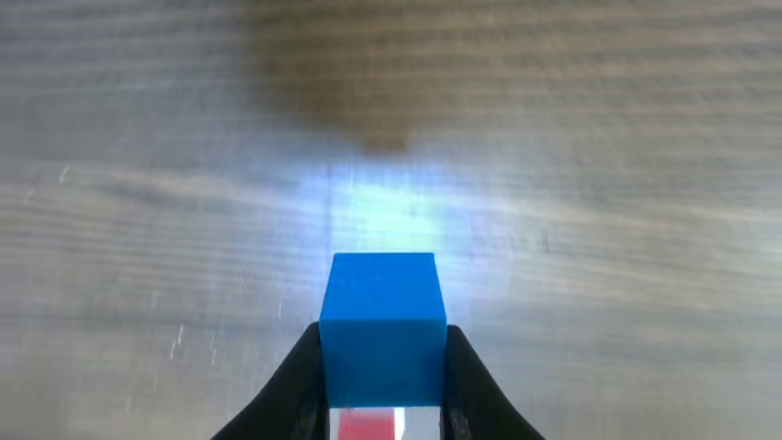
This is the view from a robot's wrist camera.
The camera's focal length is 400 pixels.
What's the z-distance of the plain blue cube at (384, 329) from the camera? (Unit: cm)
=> Depth: 8.2 cm.
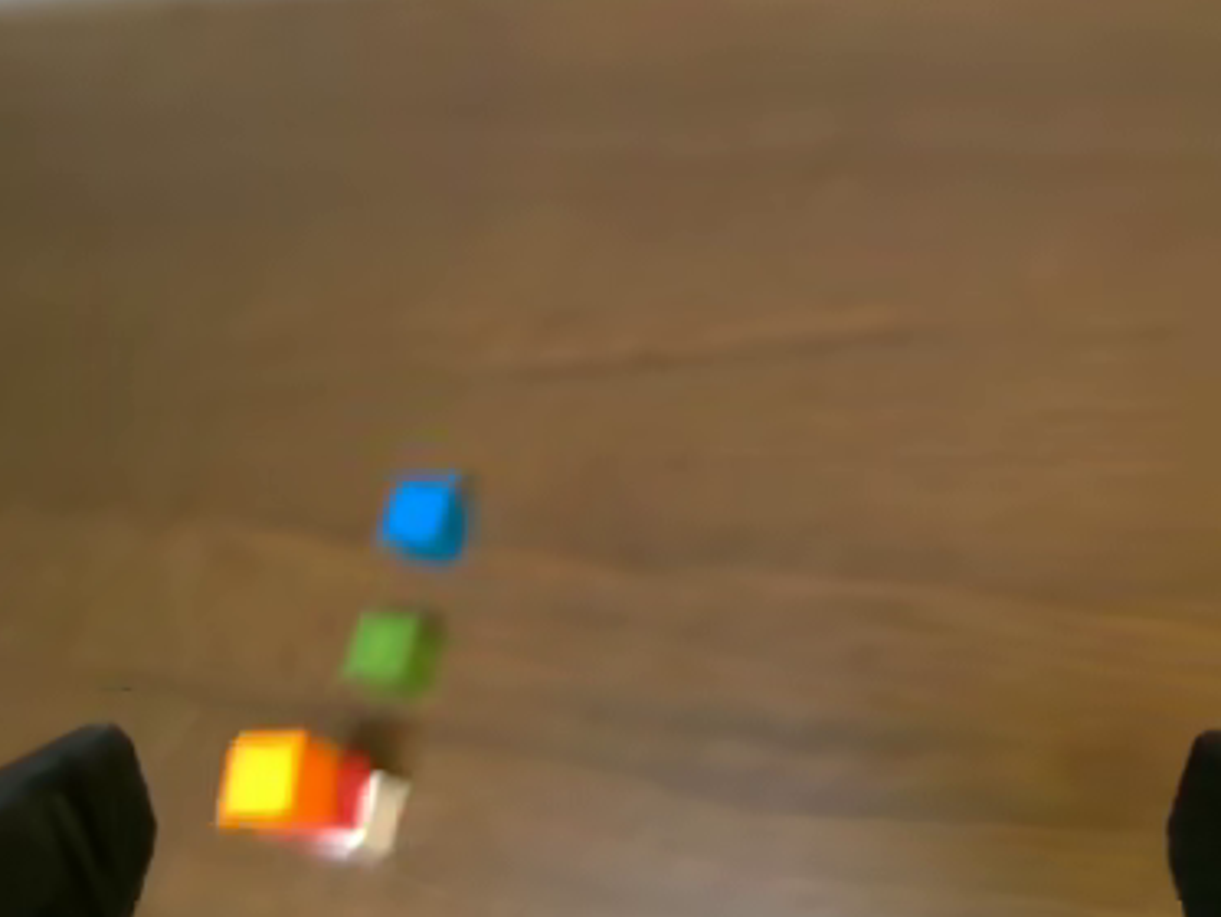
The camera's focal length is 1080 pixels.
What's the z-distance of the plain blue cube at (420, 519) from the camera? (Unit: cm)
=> Depth: 44.3 cm.
